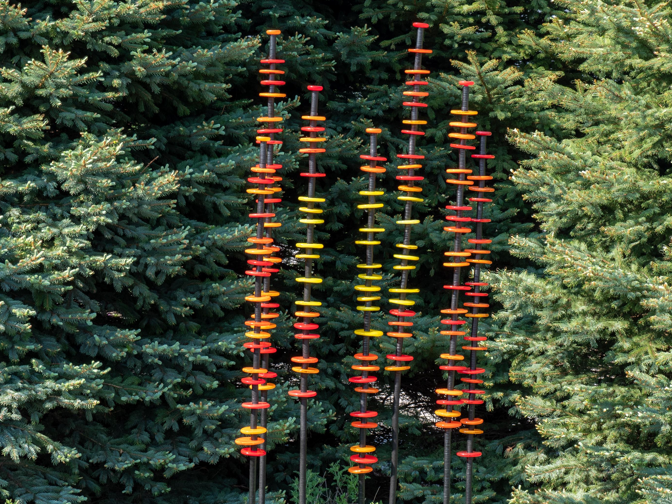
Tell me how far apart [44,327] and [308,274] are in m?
1.93

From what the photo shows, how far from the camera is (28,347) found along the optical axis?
932 cm

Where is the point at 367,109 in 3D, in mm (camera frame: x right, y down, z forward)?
(235, -1055, 12243)

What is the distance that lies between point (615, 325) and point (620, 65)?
172 cm

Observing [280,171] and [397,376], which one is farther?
[280,171]

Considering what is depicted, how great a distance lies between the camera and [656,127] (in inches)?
387

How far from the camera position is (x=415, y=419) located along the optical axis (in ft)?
40.6

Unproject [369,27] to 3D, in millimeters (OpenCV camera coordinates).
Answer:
(256, -1717, 12644)

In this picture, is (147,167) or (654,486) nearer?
(654,486)

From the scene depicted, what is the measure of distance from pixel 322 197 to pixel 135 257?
216cm

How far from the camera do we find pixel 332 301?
12.1 metres

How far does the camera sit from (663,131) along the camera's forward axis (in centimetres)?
974

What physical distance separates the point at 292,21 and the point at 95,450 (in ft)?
12.0

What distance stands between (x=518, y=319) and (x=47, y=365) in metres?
3.42

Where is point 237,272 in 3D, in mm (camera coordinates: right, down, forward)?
(-715, 151, 12057)

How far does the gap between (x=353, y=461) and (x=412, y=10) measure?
4617mm

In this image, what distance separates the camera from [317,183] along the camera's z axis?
41.5 feet

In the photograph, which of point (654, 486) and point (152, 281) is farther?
point (152, 281)

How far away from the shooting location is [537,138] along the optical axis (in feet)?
35.8

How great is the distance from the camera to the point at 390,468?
10110 mm

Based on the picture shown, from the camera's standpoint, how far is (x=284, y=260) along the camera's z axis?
12600mm
